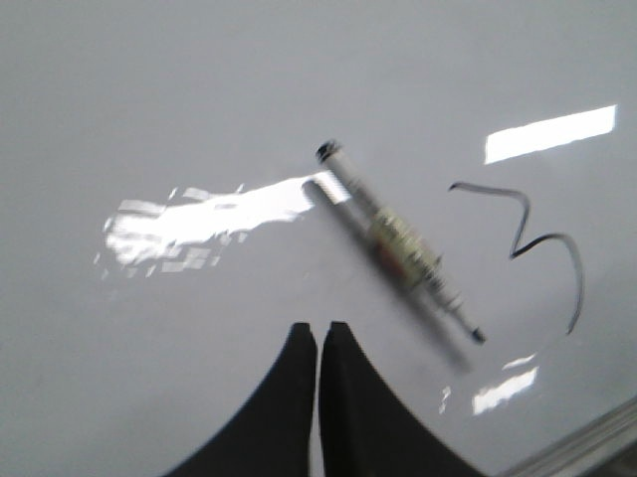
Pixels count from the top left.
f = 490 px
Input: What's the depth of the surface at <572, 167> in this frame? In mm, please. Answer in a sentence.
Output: Along the camera's viewing axis, the surface at <572, 167> is 354 mm out.
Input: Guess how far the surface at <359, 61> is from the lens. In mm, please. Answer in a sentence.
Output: The surface at <359, 61> is at a depth of 345 mm.
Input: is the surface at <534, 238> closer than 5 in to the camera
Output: Nope.
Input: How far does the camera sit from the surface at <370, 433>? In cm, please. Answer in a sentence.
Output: The surface at <370, 433> has a depth from the camera of 7.1 cm.
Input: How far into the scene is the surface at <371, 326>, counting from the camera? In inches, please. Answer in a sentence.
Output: Along the camera's viewing axis, the surface at <371, 326> is 9.8 in out.
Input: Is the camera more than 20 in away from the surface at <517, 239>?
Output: Nope.
